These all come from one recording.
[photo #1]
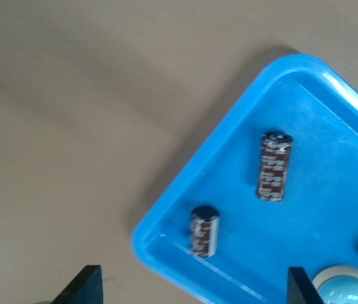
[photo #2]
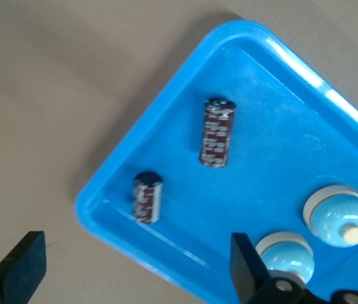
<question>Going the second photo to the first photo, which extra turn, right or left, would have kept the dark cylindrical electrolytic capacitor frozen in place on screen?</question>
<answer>right</answer>
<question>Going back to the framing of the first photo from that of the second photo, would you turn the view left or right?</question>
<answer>left</answer>
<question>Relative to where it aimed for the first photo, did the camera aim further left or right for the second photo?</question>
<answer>right</answer>
